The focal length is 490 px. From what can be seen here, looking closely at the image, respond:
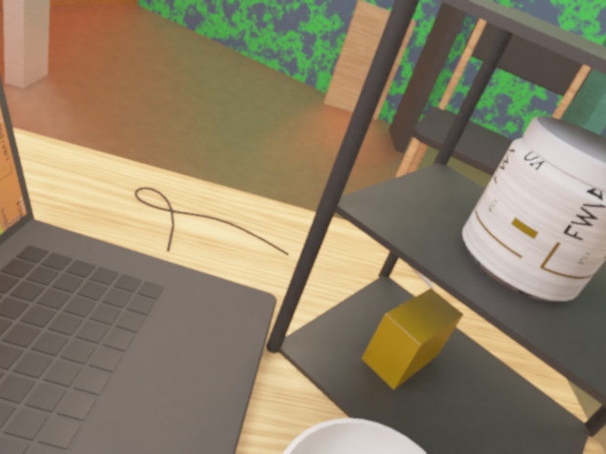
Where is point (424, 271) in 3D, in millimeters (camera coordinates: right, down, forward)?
(75, 28, 297)

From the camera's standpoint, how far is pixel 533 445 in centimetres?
39.5

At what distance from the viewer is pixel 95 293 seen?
386 millimetres

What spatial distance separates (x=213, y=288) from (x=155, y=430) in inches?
5.56

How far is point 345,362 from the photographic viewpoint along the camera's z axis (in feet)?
1.35

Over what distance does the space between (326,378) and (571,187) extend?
9.14 inches

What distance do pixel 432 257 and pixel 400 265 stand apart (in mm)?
264

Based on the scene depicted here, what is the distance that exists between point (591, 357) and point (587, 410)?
1362 mm

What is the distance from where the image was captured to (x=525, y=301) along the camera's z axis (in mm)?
299

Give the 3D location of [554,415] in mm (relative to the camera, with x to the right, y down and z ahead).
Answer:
(228, 172, 430)

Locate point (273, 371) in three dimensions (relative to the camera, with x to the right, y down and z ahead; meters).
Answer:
(-0.023, 0.114, 0.389)

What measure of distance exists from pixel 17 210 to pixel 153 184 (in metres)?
0.16

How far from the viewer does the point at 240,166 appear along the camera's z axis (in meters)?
1.95

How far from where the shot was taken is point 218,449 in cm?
31.1

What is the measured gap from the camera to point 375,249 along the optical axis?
0.58 m

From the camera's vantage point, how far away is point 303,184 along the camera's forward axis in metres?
1.99

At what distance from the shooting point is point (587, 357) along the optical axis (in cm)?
27.0
